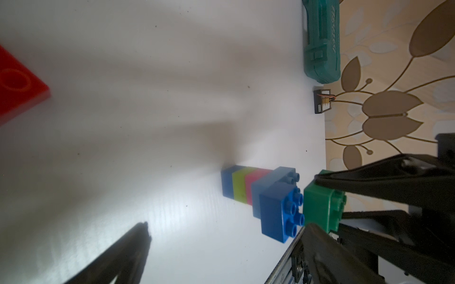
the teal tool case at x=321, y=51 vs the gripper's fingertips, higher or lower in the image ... Higher.
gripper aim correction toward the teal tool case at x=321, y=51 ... Right: 230 millimeters, up: 97 millimeters.
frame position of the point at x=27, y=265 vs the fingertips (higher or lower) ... Lower.
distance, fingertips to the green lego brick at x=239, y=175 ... 85 millimeters.
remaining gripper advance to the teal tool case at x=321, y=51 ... 373 millimeters.
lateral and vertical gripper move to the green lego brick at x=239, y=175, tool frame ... Right: 14 millimeters, down: 23 millimeters.
